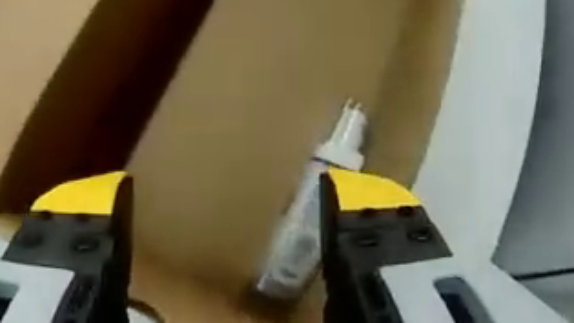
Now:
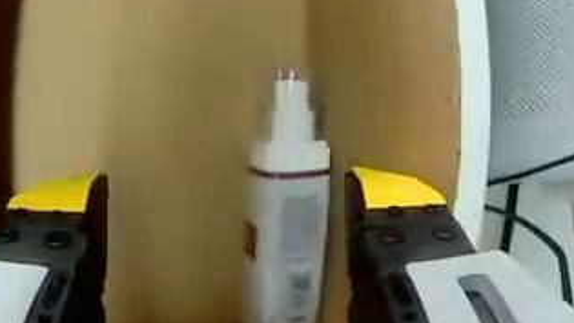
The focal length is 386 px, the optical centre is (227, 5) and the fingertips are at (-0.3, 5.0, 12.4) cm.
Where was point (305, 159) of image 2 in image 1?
[346, 161]
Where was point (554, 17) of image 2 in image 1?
out of view
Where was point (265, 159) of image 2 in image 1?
[321, 151]
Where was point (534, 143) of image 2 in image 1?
[544, 252]
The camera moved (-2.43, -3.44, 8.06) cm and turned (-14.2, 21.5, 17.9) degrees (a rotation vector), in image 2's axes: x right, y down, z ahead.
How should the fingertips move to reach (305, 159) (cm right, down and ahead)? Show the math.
Same point in image 1: (346, 161)
Lens distortion: noticeable, but triangulation still works here
Corrected for the turn = (346, 161) rotated by (14.2, -21.5, -17.9) degrees = (220, 36)
Disparity in y = 36 - 159 = -123 px
Pixels from centre = 36 - 5 = 31 px
Depth = (focal length * move down - pixels from centre * move ahead) / disparity = (386 * (-3.44) - 31 * 8.06) / (-123) = (-1327.84 - 249.86) / (-123) = -1577.7 / (-123) = 12.8 cm
Right of the camera ≈ 2.8 cm
Down from the camera ≈ 5.5 cm
From the fingertips = (right, down, depth) - fingertips = (2.8, 5.5, 12.8) - (-0.3, 5.0, 12.4) = (3.1, 0.5, 0.4) cm
Is that point where the fingertips would close? maybe
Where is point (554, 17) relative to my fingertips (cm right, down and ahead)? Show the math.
Same point in image 1: out of view, so can't triangulate
Estimated depth ≈ 19.2 cm
Right of the camera ≈ 22.4 cm
Down from the camera ≈ 0.8 cm
From the fingertips = (right, down, depth) - fingertips = (22.4, 0.8, 19.2) - (-0.3, 5.0, 12.4) = (22.7, -4.2, 6.8) cm
Is that point where the fingertips would close? no
